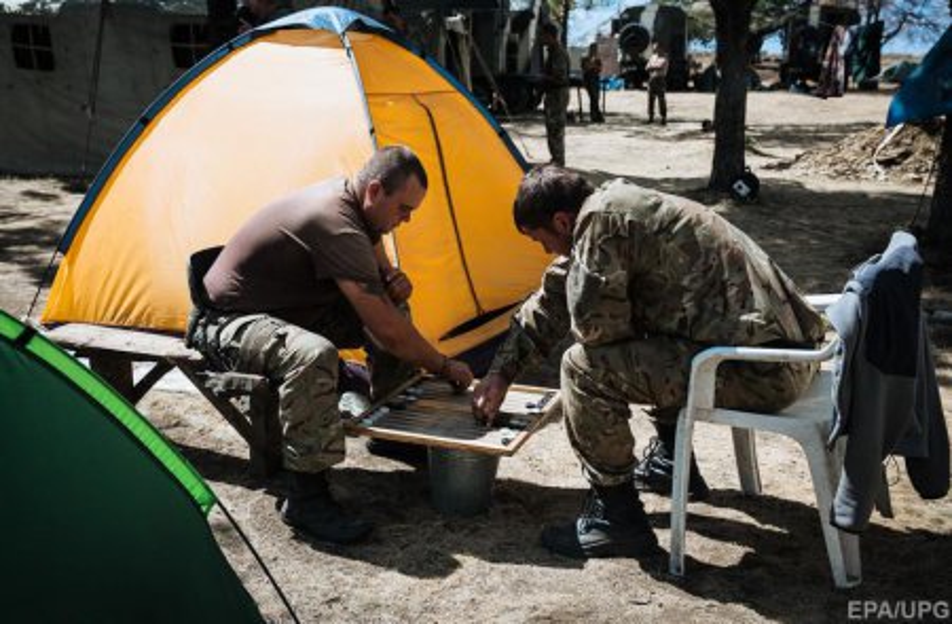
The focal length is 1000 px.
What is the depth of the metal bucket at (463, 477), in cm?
377.9
